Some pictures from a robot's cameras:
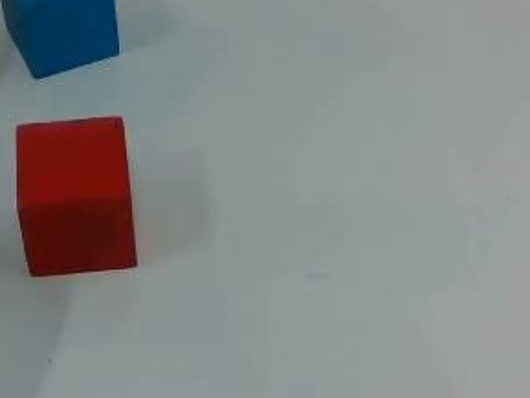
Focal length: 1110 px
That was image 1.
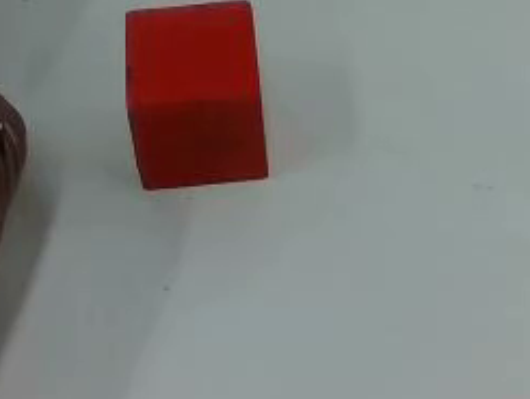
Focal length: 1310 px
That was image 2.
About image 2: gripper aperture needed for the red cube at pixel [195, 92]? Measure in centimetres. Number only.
4.8
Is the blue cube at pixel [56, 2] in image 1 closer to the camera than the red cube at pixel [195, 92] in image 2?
no
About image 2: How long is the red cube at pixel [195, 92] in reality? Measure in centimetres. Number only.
6.8
